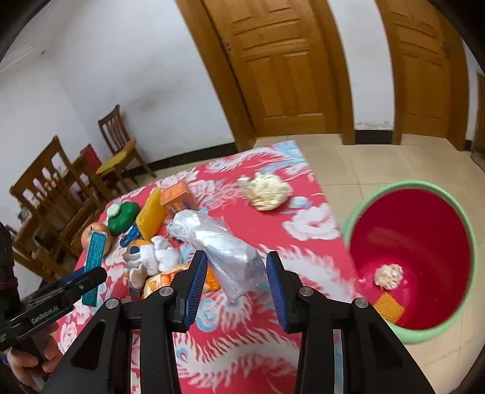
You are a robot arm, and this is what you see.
Q: If x increases rightward in the image, is the image x of the crumpled silver wrapper at x=218, y=242 minus the image x of the paper ball at x=389, y=276 negative or positive?
A: negative
Q: If the crumpled silver wrapper at x=218, y=242 is going to bump into the paper ball at x=389, y=276 by moving sideways, it has to move which way in the picture, left or right?
A: right
Q: Suppose a cable pulls the crumpled silver wrapper at x=218, y=242 and the paper ball at x=389, y=276 toward the lens at the same speed. Does the crumpled silver wrapper at x=218, y=242 arrive first?
A: yes
